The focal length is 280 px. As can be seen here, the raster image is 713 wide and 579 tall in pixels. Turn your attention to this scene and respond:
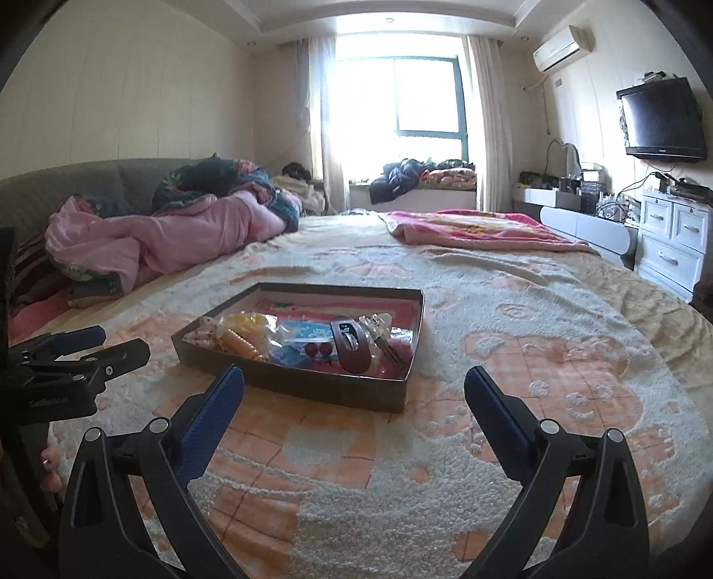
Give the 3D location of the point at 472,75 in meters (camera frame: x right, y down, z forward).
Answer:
(1.318, -2.404, 2.090)

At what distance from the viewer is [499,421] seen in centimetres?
7.5

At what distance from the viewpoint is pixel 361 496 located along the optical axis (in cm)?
14.3

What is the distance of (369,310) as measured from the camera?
0.438 metres

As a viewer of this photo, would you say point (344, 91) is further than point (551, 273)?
Yes

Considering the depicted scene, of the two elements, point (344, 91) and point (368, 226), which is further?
point (344, 91)

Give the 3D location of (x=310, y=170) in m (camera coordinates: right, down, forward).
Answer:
(-0.459, -1.306, 2.694)

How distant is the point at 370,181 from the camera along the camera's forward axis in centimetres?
287.5

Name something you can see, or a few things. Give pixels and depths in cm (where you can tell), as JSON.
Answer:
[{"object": "clear bag", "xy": [247, 322]}, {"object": "orange comb", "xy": [240, 344], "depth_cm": 29.7}, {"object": "shallow dark box", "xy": [311, 385], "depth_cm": 24.3}]

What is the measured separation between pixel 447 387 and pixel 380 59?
395.7 cm

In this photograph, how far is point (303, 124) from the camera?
253.4cm

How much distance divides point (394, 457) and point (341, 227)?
1249 mm

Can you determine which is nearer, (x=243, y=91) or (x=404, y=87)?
(x=243, y=91)

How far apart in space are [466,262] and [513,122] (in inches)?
110.09

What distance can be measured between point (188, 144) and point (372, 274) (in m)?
2.133

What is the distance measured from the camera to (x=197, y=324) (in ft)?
1.149

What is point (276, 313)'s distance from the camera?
1.452 feet

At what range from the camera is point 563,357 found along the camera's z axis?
263mm
